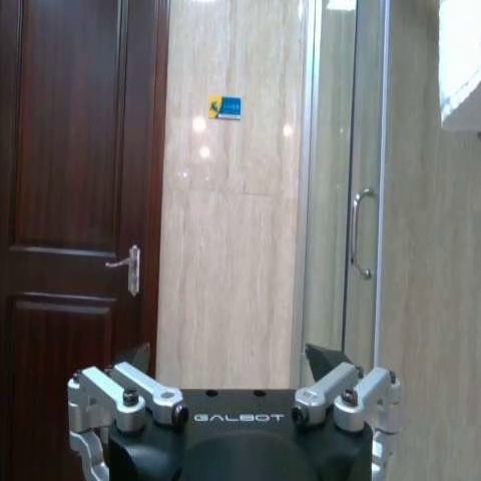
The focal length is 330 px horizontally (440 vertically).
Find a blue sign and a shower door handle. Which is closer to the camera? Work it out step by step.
Blue sign: at (225, 106), depth ≈ 124.4 cm
Shower door handle: at (355, 225), depth ≈ 82.8 cm
Compare the depths: 82.8 < 124.4
Answer: shower door handle
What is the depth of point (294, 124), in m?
1.267
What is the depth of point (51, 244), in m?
1.326
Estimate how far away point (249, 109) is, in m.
1.251
